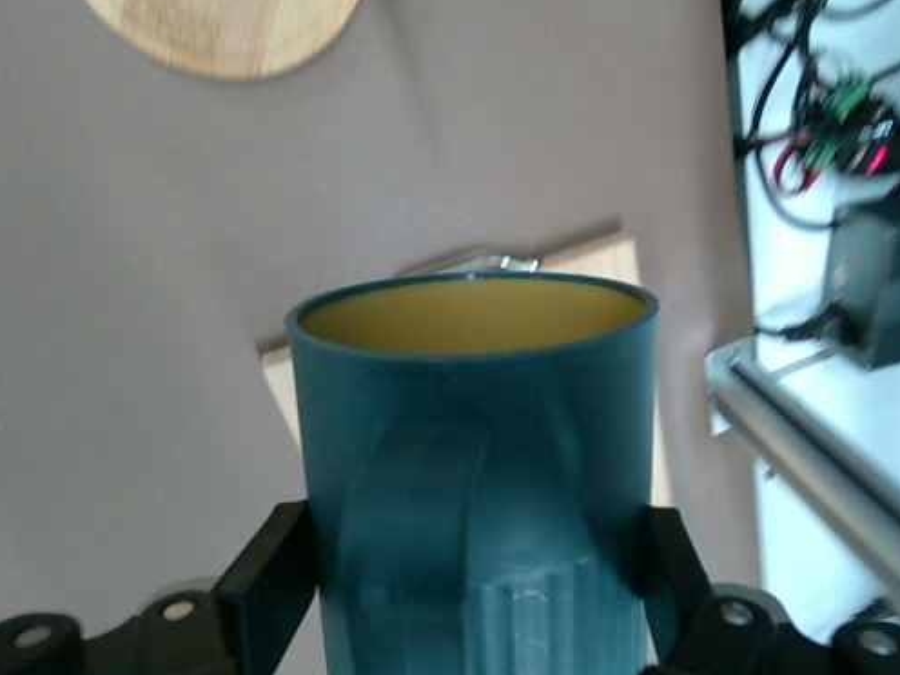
Operator: Given the wrist camera frame, should the end effector be moved up or down to point directly at the cup?
A. down
B. up
Robot: B
Operator: the depth at the cup?
A. 4 cm
B. 11 cm
C. 7 cm
D. 3 cm
Robot: B
